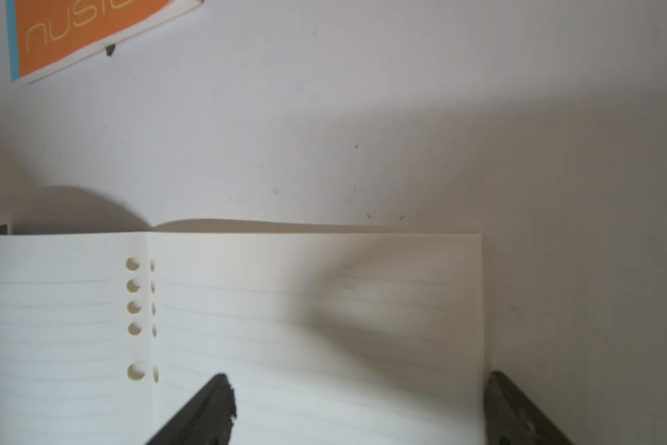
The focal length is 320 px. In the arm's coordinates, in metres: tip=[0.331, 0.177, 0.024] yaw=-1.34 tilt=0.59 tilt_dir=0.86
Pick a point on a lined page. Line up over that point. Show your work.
Lined page: at (338, 325)
Spot straight below the gripper: (369, 369)
Gap right in the image ≈ -0.011 m
Gap up in the image ≈ 0.013 m
Image right, in the arm's axes = (cos(yaw), sin(yaw)) = (cos(-1.34), sin(-1.34)) = (0.229, -0.973)
Image up, in the arm's axes = (-sin(yaw), cos(yaw)) = (0.973, 0.229)
Move = gap right × image right + gap up × image up = -0.011 × (0.229, -0.973) + 0.013 × (0.973, 0.229) = (0.010, 0.014) m
Target = tip + move = (0.331, 0.177) + (0.010, 0.014) = (0.341, 0.191) m
Length of the move = √(0.010² + 0.014²) = 0.017 m
Lined up to begin with (within 0.02 m)? 0.017 < 0.02, so yes
